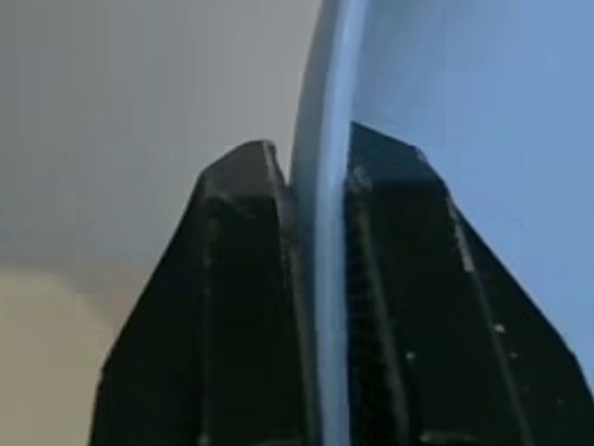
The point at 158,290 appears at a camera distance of 7 centimeters.
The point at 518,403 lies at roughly 7 centimeters from the camera.
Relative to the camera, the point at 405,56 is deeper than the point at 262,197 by 4 centimeters.
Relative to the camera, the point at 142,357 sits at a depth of 7 centimeters.
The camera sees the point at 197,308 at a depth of 7 centimeters.
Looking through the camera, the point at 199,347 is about 7 centimeters away.
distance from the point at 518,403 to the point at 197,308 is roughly 2 centimeters
